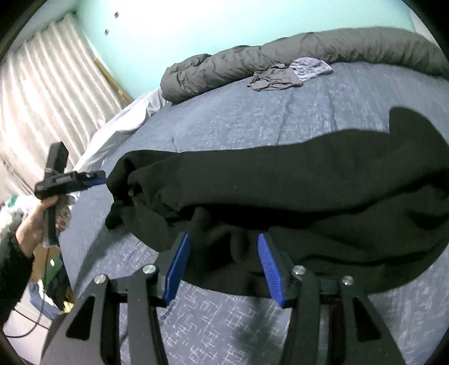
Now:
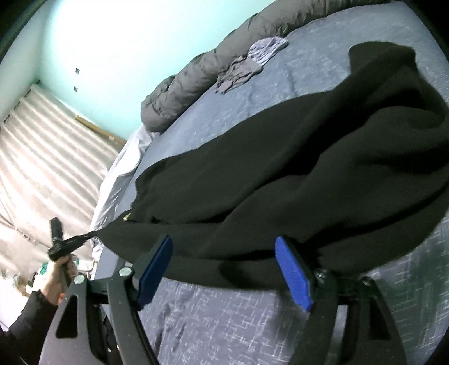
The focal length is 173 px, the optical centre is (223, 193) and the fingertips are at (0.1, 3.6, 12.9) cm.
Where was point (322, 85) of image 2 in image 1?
[359, 124]
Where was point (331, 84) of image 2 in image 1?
[368, 128]
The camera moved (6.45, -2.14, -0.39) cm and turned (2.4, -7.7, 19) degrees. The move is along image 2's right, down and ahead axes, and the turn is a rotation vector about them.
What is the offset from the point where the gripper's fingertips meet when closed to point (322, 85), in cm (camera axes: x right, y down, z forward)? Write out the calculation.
In image 1: (359, 124)
Lens distortion: too large to triangulate
Estimated depth ≈ 20.0 cm
Right of the camera ≈ 15.5 cm
Down from the camera ≈ -16.9 cm
From the fingertips = (right, down, depth) − fingertips = (15.5, -16.9, 20.0) − (0.1, 3.6, 12.9) = (15.4, -20.5, 7.1) cm
Between the fingers? no
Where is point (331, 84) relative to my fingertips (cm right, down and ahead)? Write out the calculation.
In image 1: (368, 128)
Lens distortion: too large to triangulate
Estimated depth ≈ 18.5 cm
Right of the camera ≈ 16.3 cm
Down from the camera ≈ -16.4 cm
From the fingertips = (right, down, depth) − fingertips = (16.3, -16.4, 18.5) − (0.1, 3.6, 12.9) = (16.2, -20.0, 5.6) cm
Between the fingers? no
